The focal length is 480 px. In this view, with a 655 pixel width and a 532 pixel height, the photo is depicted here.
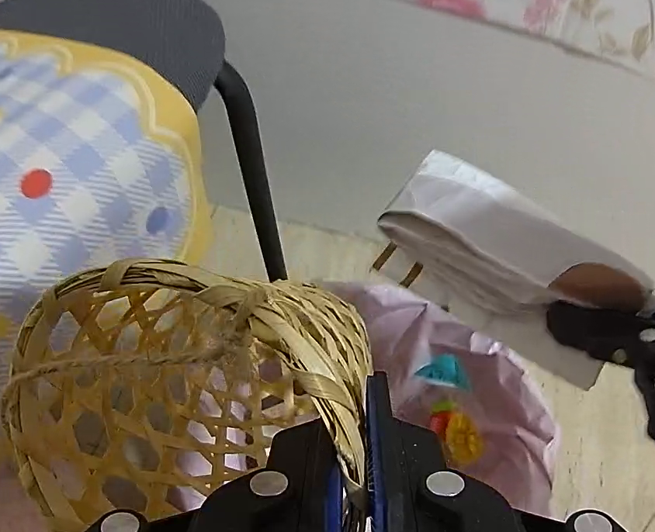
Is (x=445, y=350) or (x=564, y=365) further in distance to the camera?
(x=445, y=350)

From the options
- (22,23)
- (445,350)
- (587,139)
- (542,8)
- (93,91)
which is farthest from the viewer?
(587,139)

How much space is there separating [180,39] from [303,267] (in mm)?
511

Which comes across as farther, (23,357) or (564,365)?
(564,365)

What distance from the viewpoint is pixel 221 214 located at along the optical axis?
0.799 meters

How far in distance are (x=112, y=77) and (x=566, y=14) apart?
1.501 feet

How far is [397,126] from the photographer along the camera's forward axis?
59.9cm

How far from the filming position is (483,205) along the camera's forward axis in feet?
0.585

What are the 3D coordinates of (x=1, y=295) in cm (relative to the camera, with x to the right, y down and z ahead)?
(-12.7, 1.1, 15.5)

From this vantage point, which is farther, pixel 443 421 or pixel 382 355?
pixel 382 355

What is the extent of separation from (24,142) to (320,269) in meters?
0.577

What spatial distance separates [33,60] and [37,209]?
13.0cm

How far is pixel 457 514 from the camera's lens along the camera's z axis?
0.067 meters

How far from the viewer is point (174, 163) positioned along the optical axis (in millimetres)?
226

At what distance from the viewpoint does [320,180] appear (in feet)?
2.322

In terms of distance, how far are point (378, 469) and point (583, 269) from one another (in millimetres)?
108

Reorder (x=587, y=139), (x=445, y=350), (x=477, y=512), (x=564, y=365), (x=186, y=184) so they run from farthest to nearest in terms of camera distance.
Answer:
(x=587, y=139) > (x=445, y=350) > (x=186, y=184) > (x=564, y=365) > (x=477, y=512)

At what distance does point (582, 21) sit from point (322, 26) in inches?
11.81

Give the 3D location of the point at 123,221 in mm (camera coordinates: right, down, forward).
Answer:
(-94, -20, 205)

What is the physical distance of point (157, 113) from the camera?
0.216m

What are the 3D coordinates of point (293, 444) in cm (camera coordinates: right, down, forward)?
(-0.7, 3.5, 8.9)

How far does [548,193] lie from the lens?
0.610m

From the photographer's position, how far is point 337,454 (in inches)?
3.41
